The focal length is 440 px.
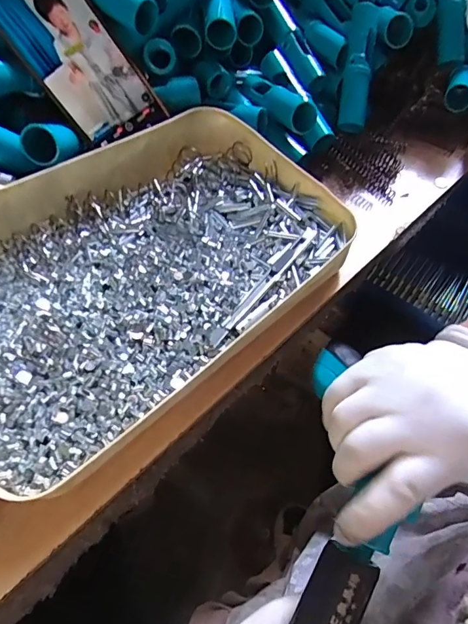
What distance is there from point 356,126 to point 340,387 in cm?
33.5

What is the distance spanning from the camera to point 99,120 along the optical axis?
41.6 centimetres

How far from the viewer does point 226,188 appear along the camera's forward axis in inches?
17.42

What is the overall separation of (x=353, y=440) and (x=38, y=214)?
322mm

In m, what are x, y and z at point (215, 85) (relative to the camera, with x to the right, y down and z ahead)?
(-0.013, -0.227, 0.466)

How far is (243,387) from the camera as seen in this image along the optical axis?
35.7 centimetres

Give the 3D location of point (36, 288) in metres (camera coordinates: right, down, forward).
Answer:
(-0.146, -0.016, 0.365)

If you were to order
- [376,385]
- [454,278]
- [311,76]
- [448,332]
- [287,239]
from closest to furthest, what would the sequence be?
[376,385] < [448,332] < [287,239] < [311,76] < [454,278]

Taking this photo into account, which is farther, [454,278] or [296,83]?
[454,278]

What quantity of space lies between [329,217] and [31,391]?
0.272 meters

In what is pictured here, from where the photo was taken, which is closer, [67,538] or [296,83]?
[67,538]

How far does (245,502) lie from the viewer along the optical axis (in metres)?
0.856

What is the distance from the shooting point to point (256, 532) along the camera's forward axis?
82.0cm

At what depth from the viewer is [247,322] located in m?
0.327

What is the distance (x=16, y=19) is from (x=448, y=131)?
0.436 m

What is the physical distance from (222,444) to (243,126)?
646 millimetres

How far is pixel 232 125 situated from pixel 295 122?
0.205 ft

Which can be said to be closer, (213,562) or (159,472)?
(159,472)

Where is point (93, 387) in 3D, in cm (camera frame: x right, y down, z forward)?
(-8.8, 5.1, 30.0)

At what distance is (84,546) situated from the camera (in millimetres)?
298

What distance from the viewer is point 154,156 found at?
0.455 metres

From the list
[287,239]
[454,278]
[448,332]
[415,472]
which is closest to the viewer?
[415,472]

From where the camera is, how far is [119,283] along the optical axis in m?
0.359
